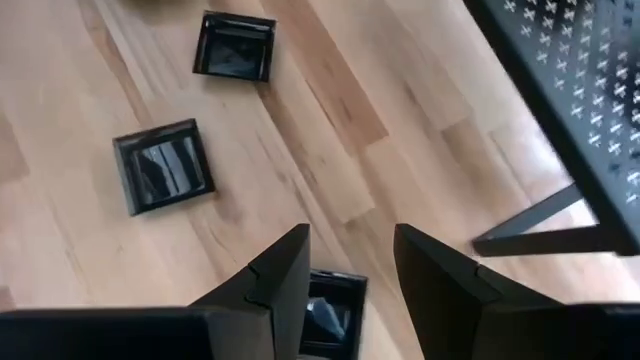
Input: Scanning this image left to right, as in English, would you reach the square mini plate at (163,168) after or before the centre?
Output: Before.
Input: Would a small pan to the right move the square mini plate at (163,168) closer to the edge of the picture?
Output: Yes.
